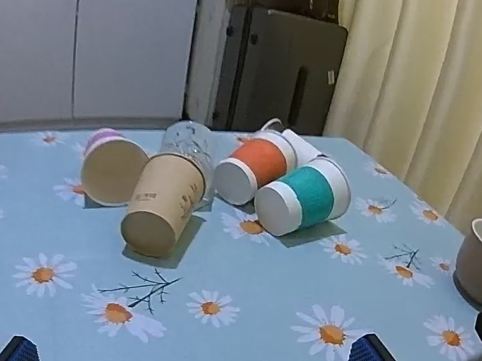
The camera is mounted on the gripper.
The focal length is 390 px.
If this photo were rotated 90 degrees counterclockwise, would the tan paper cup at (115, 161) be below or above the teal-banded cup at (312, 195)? below
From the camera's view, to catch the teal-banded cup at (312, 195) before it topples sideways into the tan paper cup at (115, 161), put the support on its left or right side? left
